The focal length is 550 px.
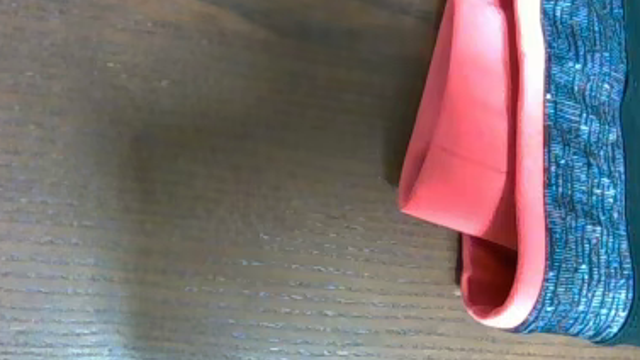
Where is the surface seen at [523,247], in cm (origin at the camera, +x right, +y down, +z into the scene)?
(6.1, 2.0, 15.6)

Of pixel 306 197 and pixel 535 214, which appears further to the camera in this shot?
pixel 306 197

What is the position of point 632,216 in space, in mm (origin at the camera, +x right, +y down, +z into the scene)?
(105, 12, 172)

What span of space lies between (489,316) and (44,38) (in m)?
0.159

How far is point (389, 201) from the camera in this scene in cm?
18.9

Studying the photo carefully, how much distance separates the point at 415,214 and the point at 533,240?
0.038 metres

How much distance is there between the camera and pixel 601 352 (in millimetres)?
195

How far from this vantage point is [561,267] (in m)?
0.156

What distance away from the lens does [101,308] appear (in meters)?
0.174

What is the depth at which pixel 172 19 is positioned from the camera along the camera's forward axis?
186 mm

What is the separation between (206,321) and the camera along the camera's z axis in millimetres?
177

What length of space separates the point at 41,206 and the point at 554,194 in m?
0.154

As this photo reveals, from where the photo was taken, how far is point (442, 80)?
17.4 centimetres

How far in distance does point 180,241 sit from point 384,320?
0.071 m

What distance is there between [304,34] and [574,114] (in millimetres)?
93

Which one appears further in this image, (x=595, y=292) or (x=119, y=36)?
(x=119, y=36)

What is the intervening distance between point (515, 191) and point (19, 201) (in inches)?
5.80

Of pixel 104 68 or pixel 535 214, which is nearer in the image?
pixel 535 214

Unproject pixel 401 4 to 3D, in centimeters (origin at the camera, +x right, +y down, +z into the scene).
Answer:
(3.0, -6.2, 19.8)

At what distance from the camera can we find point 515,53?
17.5 centimetres

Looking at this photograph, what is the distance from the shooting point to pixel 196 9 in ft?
0.615
